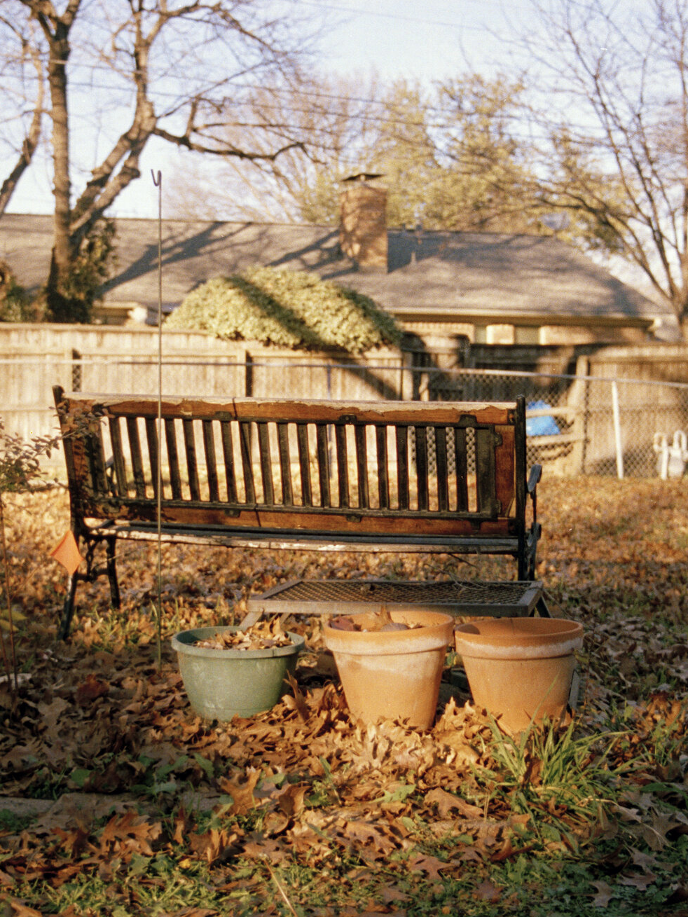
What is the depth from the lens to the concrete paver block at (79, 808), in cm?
362.9
